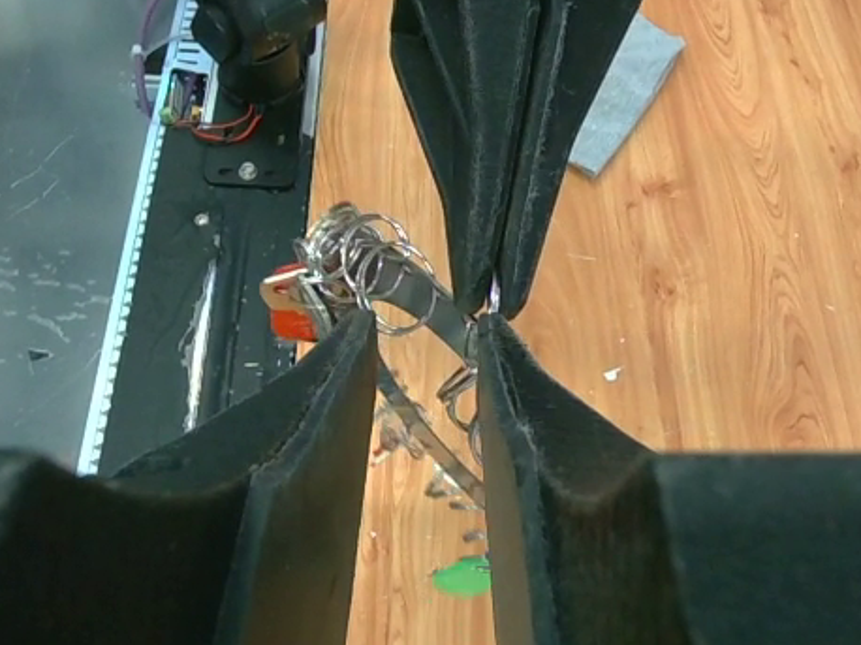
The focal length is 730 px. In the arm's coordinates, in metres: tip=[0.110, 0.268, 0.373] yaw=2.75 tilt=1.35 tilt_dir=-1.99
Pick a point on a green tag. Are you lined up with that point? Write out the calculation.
Green tag: at (469, 578)
Where the gripper would land, going straight down: (370, 524)
Gap right in the picture ≈ 0.064 m
Gap up in the picture ≈ -0.031 m
Picture right, in the arm's axes = (cos(yaw), sin(yaw)) = (cos(2.75), sin(2.75)) = (-0.924, 0.382)
Picture up, in the arm's axes = (-sin(yaw), cos(yaw)) = (-0.382, -0.924)
Move = gap right × picture right + gap up × picture up = 0.064 × (-0.924, 0.382) + (-0.031) × (-0.382, -0.924) = (-0.047, 0.053) m
Target = tip + move = (0.110, 0.268) + (-0.047, 0.053) = (0.063, 0.321) m
Length of the move = √((-0.047)² + 0.053²) = 0.071 m
Lined up (within 0.02 m)? 0.071 ≥ 0.02, so no
